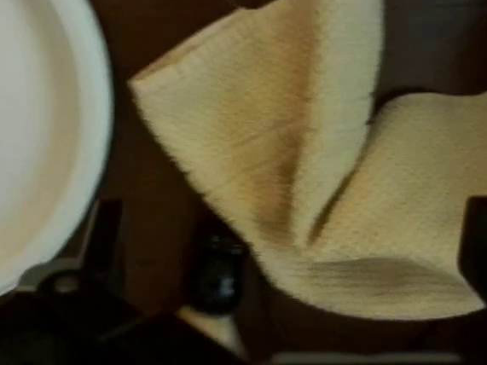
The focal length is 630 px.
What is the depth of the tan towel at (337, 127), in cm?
32.9
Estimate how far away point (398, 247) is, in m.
0.324
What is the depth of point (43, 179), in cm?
36.5
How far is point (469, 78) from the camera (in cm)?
35.7
